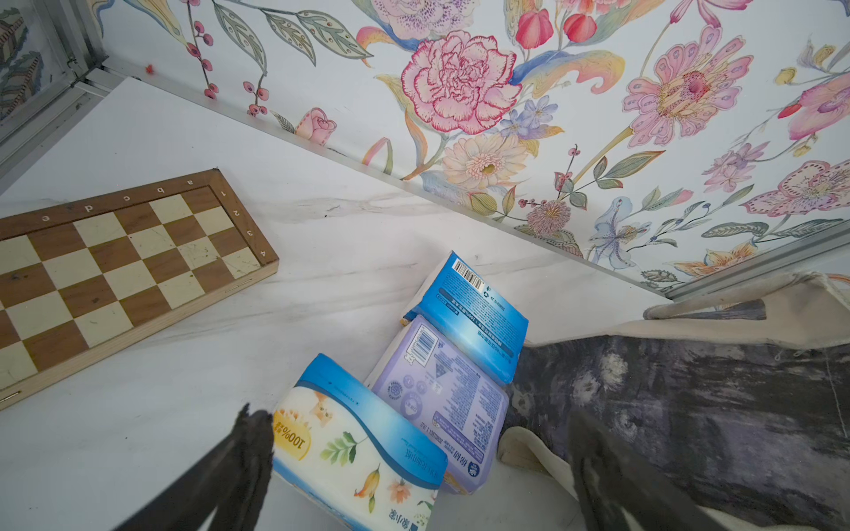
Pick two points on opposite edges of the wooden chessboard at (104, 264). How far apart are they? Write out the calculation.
Actual size ≈ 12.2 cm
Edges: (73, 202), (141, 338)
Size in pixels = √((141 - 73)² + (338 - 202)²) = 152 px
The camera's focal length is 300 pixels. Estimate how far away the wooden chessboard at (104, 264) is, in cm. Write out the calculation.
Depth = focal length · actual size / size in pixels = 300 · 12.2 / 152 = 24.1 cm
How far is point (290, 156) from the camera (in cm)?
41.2
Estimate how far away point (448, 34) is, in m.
0.358
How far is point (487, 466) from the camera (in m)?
0.283
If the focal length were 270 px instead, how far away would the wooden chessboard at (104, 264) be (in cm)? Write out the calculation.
Depth = focal length · actual size / size in pixels = 270 · 12.2 / 152 = 21.7 cm
